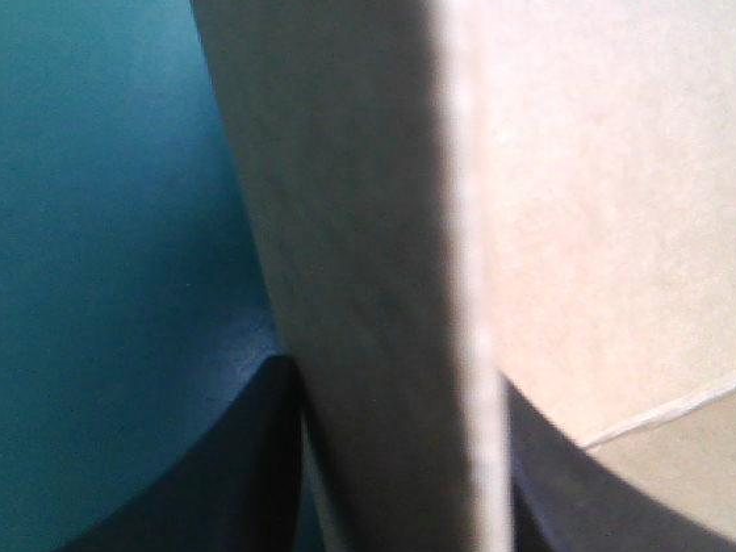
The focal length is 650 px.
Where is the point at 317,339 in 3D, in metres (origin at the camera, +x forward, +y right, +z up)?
(0.096, -0.007, -0.009)

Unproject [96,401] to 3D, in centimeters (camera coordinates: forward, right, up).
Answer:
(23.7, -9.6, -4.4)

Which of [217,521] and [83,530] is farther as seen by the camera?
[83,530]

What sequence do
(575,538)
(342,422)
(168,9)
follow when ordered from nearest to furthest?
(575,538)
(342,422)
(168,9)

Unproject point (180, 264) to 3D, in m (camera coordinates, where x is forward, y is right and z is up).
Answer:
(0.236, -0.068, 0.004)

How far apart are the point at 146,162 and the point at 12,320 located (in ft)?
0.23

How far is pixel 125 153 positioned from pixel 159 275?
45 millimetres

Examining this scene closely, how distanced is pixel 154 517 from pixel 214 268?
17.2cm

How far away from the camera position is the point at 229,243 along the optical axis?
0.782 ft

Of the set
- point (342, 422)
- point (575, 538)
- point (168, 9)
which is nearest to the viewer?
point (575, 538)

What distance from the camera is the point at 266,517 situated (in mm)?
88

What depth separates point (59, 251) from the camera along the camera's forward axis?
0.23 meters

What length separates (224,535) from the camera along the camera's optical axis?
0.226ft

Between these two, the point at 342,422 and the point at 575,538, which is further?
the point at 342,422

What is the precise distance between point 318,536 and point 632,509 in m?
0.21

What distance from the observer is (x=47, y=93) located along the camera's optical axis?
0.22 metres

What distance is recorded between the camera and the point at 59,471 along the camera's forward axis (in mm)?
238

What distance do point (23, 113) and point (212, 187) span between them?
66 mm

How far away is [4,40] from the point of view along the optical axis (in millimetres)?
213

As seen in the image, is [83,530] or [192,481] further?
[83,530]

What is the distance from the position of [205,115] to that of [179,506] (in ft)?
0.59

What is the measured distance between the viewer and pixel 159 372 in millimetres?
240

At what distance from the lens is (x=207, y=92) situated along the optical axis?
230 mm
